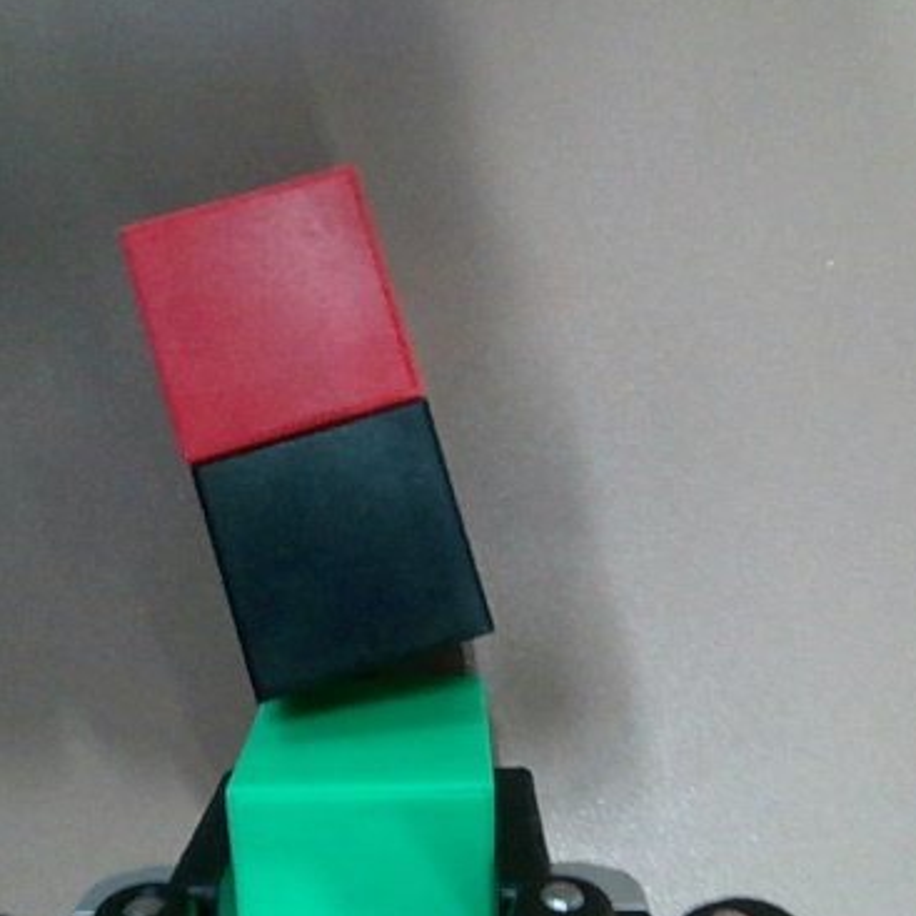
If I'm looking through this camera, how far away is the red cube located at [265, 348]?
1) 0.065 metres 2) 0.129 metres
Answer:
2
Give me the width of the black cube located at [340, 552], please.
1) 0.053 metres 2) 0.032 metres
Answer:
2
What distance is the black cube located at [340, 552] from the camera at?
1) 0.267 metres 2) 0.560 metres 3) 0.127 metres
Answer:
3
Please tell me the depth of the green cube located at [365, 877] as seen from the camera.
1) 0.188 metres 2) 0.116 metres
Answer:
2
